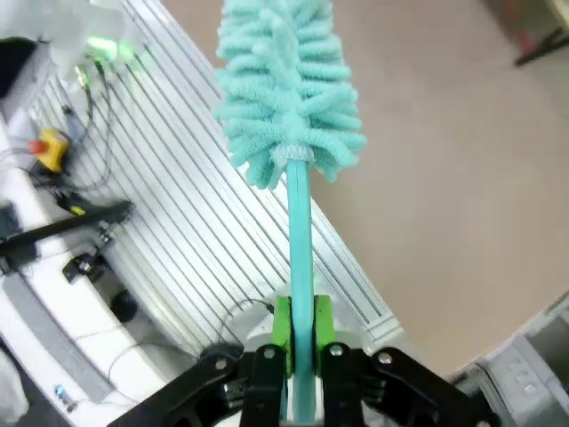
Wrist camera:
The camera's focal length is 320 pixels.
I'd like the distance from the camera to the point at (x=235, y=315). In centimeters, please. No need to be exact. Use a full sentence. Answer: The estimated depth of the point at (x=235, y=315) from the camera is 67 centimeters.
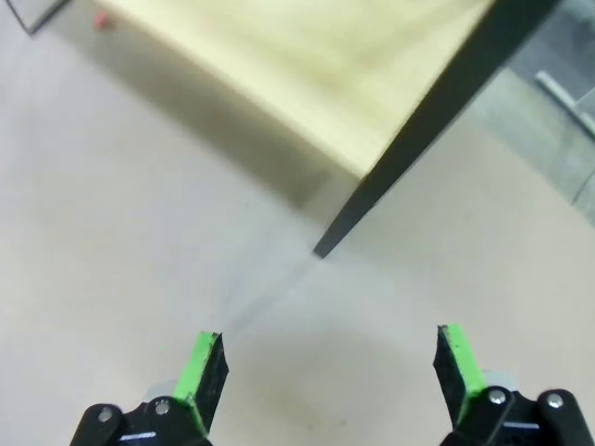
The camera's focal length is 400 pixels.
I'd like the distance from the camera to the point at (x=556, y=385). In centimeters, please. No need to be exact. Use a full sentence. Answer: The estimated depth of the point at (x=556, y=385) from the camera is 31 centimeters.
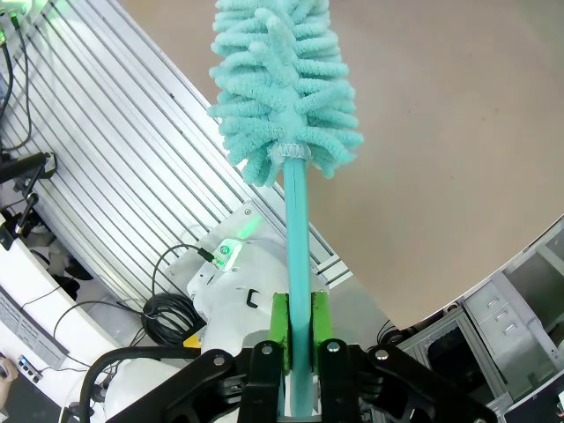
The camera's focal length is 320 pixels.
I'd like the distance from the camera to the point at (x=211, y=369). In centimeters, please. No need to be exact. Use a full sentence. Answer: The estimated depth of the point at (x=211, y=369) from the camera is 9 centimeters.
